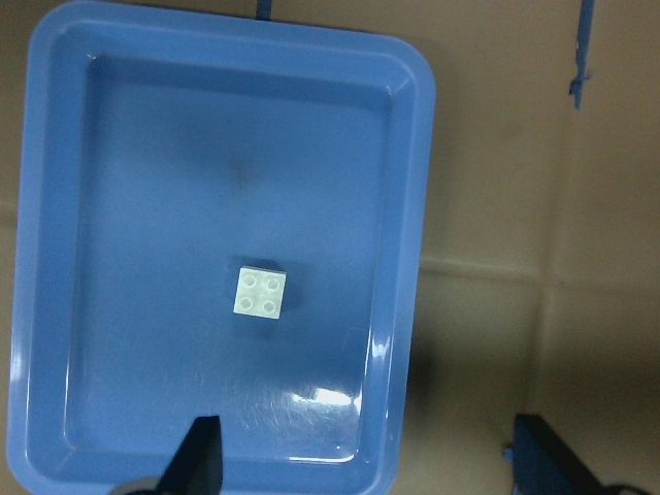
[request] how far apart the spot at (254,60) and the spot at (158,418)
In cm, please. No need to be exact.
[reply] I get 27 cm.
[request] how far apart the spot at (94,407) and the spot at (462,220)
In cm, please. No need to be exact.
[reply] I get 30 cm.
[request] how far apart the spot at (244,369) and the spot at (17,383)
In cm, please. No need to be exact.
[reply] I get 15 cm.
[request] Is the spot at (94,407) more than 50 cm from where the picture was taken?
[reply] no
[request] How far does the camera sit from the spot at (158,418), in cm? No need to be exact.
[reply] Looks like 35 cm.
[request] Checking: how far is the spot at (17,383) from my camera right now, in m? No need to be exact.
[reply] I'd estimate 0.31 m.
